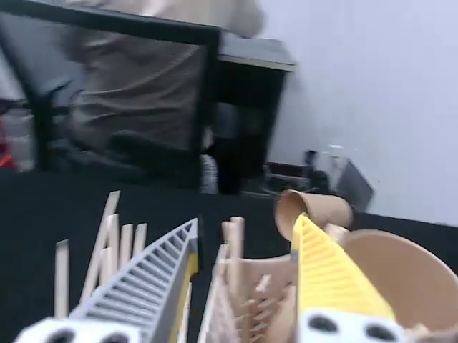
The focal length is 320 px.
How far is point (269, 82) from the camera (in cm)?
146.9
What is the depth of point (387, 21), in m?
1.172
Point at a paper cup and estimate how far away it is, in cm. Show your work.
Pixel: (325, 210)
Endpoints: (275, 218), (345, 201)
Size in pixels = √((345 - 275)² + (218 - 201)²) = 72 px
Actual size ≈ 10.5 cm
Distance from the camera = focal length × actual size / size in pixels = 320 × 10.5 / 72 = 46.7 cm
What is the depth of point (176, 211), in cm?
47.5
